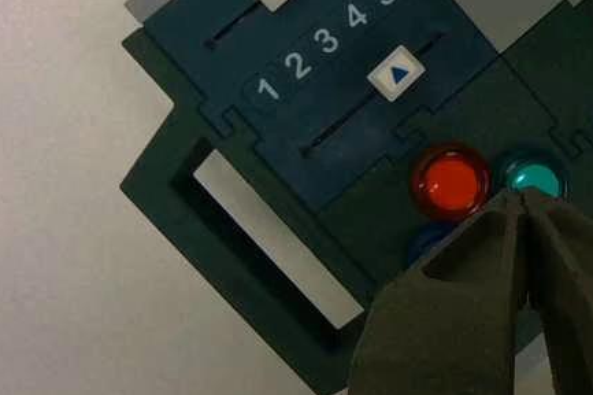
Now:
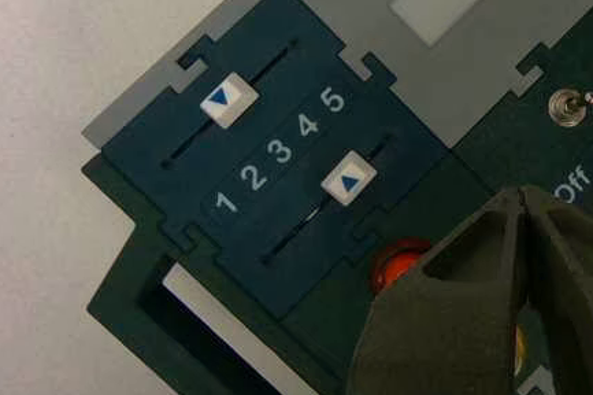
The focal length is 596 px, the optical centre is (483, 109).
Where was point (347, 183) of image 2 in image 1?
[396, 74]
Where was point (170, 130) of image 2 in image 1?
[215, 10]
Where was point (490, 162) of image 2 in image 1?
[540, 71]
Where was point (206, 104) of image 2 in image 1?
out of view
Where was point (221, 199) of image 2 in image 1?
[263, 85]
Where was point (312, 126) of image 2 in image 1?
[362, 18]
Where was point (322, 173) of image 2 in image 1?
[369, 66]
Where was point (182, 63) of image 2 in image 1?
out of view
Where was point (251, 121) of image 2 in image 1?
[299, 6]
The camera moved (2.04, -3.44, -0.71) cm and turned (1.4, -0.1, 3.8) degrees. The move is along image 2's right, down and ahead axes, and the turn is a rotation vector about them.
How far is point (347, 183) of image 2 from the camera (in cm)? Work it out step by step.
In image 1: (396, 74)
Lens distortion: small
Without the rotation = (396, 74) rotated by (-1.4, 0.1, -3.8) degrees = (396, 94)
Parallax in y = 94 - 183 = -89 px
Pixels from centre = 94 - 109 = -15 px
Depth = (focal length * move down - pixels from centre * move ahead) / parallax = (596 * (-3.44) - (-15) * (-0.71)) / (-89) = (-2050.24 - 10.65) / (-89) = -2060.89 / (-89) = 23.2 cm
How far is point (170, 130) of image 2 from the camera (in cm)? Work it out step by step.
In image 1: (215, 10)
Lens distortion: small
Without the rotation = (215, 10) rotated by (-1.4, 0.1, -3.8) degrees = (212, 43)
Parallax in y = 43 - 130 = -87 px
Pixels from centre = 43 - 109 = -66 px
Depth = (focal length * move down - pixels from centre * move ahead) / parallax = (596 * (-3.44) - (-66) * (-0.71)) / (-87) = (-2050.24 - 46.86) / (-87) = -2097.1 / (-87) = 24.1 cm
